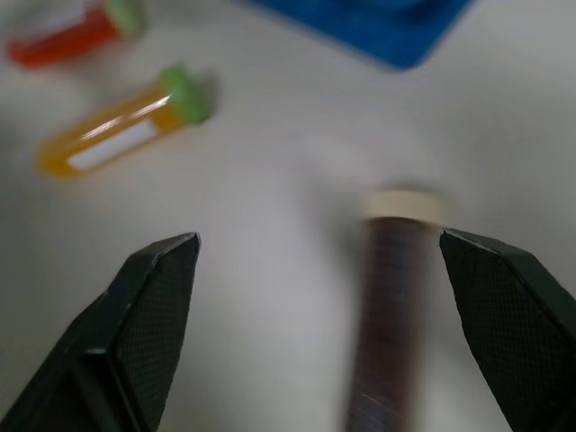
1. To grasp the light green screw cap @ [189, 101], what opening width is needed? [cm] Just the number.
1.8
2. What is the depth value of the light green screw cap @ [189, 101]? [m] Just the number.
0.206
